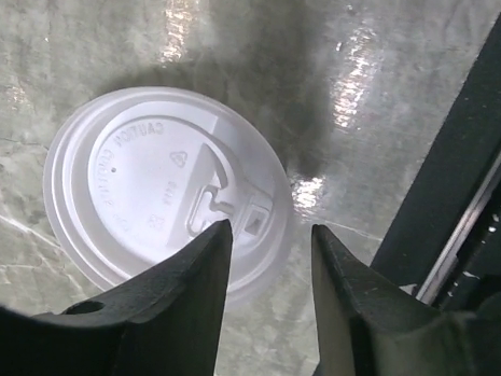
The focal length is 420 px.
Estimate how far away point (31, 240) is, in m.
0.181
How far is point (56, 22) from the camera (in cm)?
14.2
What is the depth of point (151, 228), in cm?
17.2
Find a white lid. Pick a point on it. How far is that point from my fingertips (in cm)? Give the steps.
Where the fingertips would meet: pixel (270, 232), depth ≈ 14.9 cm
White lid: pixel (151, 164), depth ≈ 15.9 cm
Ahead = object depth − fingertip depth = 15.9 − 14.9 = 1.0 cm
Right of the fingertips ≈ -4.5 cm
Down from the fingertips ≈ -2.5 cm
Distance = √(ahead² + right² + down²) = √(1.0² + (-4.5)² + (-2.5)²) = 5.2 cm
